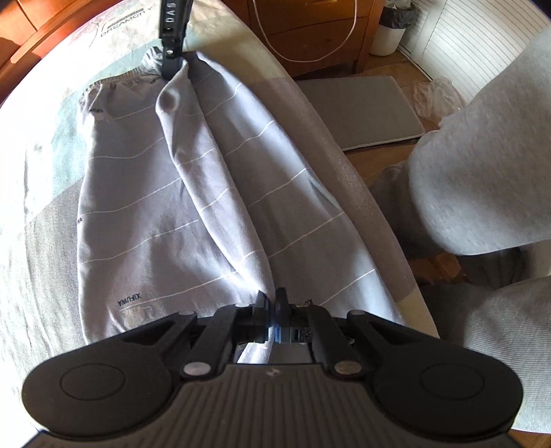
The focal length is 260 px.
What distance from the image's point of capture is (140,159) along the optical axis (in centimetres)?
20.1

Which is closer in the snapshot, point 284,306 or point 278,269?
point 284,306

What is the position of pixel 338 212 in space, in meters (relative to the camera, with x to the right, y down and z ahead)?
(0.045, -0.015, 0.179)

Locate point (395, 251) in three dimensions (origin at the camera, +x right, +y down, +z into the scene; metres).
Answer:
(0.090, 0.013, 0.177)

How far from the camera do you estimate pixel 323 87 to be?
2.279 feet

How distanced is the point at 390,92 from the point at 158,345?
0.88 m

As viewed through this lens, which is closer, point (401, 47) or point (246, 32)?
point (246, 32)

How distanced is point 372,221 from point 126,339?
0.17 m

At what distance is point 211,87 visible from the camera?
21.4cm

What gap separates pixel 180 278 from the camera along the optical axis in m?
0.18

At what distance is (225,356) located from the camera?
0.218ft

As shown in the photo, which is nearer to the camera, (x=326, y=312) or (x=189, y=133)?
(x=326, y=312)

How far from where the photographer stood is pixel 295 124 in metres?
0.20

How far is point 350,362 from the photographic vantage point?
0.200ft

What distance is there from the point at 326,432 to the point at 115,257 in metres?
0.20

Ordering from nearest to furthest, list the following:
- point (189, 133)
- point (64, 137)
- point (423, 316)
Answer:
point (423, 316) → point (189, 133) → point (64, 137)

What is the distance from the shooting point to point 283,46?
0.55 meters

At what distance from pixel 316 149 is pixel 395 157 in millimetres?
575

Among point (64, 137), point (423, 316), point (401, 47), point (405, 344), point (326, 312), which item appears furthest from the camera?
point (401, 47)

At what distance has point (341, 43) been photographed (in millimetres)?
581

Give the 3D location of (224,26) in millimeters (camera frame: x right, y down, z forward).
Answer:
(-65, -268, 249)

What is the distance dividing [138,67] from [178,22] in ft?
0.34

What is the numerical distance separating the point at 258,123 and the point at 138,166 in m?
0.11
